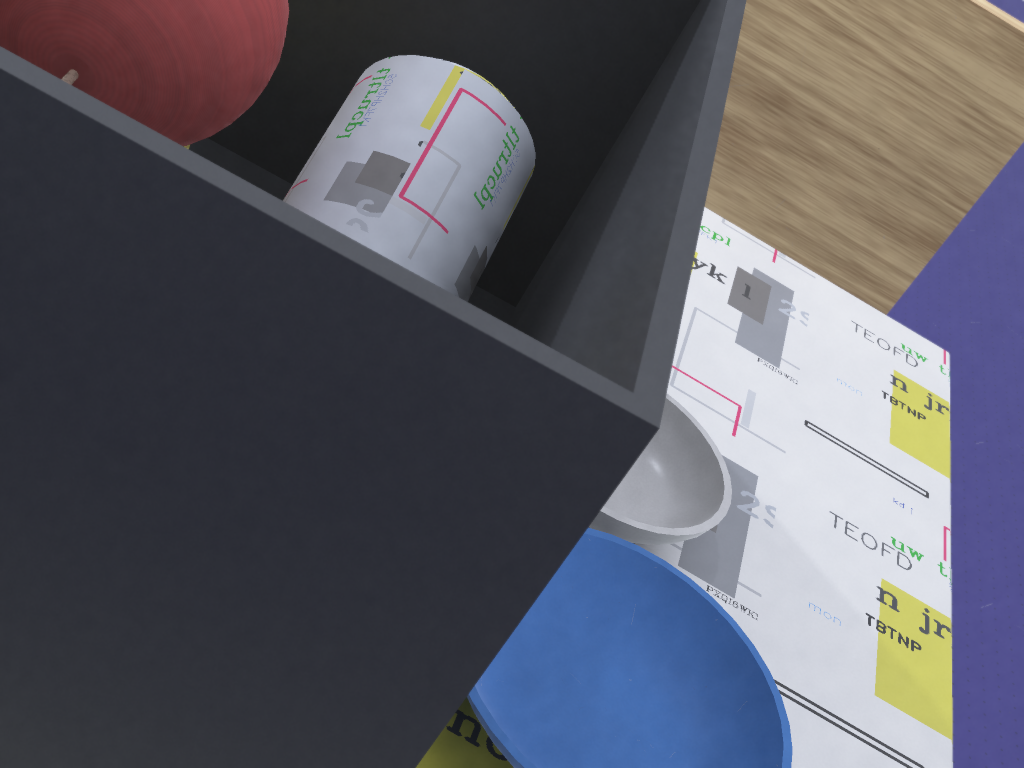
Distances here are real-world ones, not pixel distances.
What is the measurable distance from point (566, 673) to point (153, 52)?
0.683 ft

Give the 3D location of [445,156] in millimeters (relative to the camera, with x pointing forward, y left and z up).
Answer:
(417, 19, 65)

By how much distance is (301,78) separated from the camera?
1.754 feet

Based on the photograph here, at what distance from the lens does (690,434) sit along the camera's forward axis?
0.527m

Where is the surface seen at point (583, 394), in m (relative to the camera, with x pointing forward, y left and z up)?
(0.231, -0.011, -0.002)

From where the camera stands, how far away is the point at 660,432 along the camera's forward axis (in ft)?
1.742

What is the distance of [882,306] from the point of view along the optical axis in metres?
0.929

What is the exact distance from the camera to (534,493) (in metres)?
0.243

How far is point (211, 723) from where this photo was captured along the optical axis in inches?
11.32

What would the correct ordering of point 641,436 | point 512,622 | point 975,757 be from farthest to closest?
1. point 975,757
2. point 512,622
3. point 641,436

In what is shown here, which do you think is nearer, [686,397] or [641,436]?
[641,436]

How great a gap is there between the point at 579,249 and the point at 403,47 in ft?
0.409

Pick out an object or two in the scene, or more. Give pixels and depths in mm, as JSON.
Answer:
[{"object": "bowl", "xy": [630, 673], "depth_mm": 441}]

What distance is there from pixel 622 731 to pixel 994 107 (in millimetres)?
560

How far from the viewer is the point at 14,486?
10.43 inches

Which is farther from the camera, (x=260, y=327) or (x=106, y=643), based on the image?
(x=106, y=643)

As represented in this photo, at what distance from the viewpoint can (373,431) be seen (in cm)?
24.3

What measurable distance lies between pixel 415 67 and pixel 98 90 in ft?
0.353
